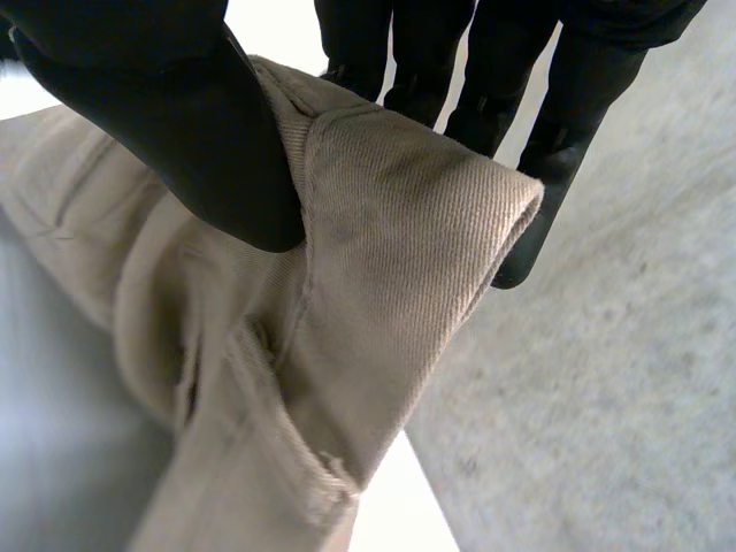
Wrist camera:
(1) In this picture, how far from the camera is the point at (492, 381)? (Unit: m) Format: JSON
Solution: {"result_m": 0.634}
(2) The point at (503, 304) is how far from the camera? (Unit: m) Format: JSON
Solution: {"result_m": 0.628}
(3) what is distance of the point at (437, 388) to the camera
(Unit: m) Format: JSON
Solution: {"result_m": 0.685}
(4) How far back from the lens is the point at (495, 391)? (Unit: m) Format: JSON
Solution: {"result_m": 0.633}
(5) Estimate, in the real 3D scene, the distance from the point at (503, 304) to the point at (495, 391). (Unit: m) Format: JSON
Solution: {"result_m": 0.123}
